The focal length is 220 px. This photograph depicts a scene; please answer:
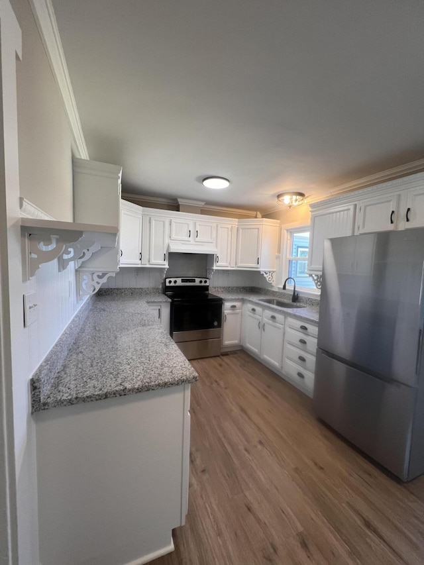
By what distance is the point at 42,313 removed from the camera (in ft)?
3.02

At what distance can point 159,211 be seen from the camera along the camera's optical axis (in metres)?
3.19

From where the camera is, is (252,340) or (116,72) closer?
(116,72)

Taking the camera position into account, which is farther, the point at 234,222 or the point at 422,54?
the point at 234,222

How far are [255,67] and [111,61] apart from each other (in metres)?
0.70

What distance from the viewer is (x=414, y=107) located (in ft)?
4.29

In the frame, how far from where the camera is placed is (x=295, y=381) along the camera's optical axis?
268 cm

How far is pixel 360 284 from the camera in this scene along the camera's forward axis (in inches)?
69.2

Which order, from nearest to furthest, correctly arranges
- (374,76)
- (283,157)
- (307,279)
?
1. (374,76)
2. (283,157)
3. (307,279)

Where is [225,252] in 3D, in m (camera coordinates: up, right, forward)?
(0.49, 0.22, 3.71)

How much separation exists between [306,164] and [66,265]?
2.15 meters

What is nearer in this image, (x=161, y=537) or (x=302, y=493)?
(x=161, y=537)

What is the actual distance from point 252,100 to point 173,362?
1.55 meters

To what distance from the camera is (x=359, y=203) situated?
2.16 m

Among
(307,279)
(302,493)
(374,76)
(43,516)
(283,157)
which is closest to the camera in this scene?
(43,516)

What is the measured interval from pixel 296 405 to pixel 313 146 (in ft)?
8.00

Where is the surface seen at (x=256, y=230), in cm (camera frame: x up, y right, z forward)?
(86, 73, 368)

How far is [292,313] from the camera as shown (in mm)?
2668

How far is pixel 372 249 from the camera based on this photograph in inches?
66.4

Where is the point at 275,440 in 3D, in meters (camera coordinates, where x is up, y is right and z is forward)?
(-1.31, 0.53, 1.87)

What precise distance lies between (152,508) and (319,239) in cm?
264

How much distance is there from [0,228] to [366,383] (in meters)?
2.25

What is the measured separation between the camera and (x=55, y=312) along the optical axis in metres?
1.12
